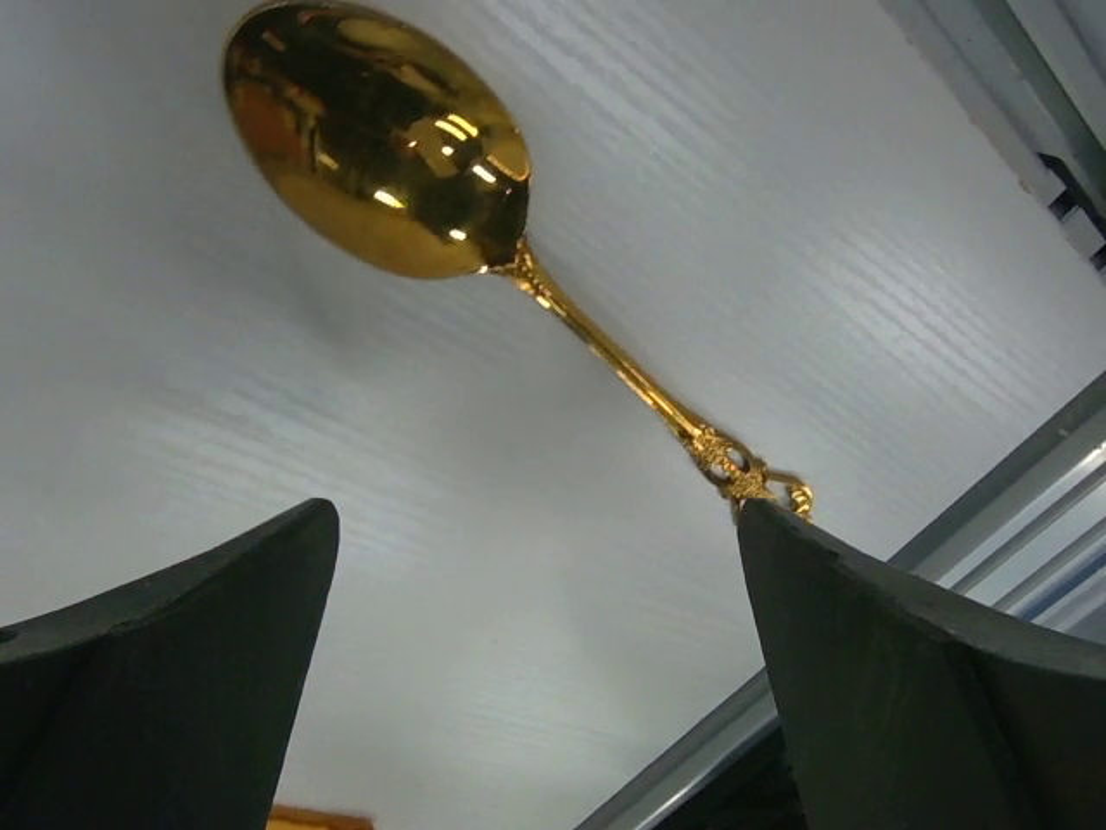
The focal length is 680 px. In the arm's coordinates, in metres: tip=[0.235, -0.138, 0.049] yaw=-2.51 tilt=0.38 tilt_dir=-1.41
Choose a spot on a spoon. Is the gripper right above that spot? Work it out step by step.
Spoon: pixel (377, 137)
Where the gripper would land: (511, 420)
Error right in the image ≈ -0.027 m
Error up in the image ≈ 0.075 m
Image right, in the arm's axes = (cos(yaw), sin(yaw)) = (cos(-2.51), sin(-2.51)) = (-0.807, -0.590)
Image up, in the arm's axes = (-sin(yaw), cos(yaw)) = (0.590, -0.807)
Move = error right × image right + error up × image up = -0.027 × (-0.807, -0.590) + 0.075 × (0.590, -0.807) = (0.066, -0.045) m
Goal = tip + move = (0.235, -0.138) + (0.066, -0.045) = (0.301, -0.183) m
Distance to move = √(0.066² + (-0.045)²) = 0.080 m
Lined up (within 0.02 m)? 0.080 ≥ 0.02, so no
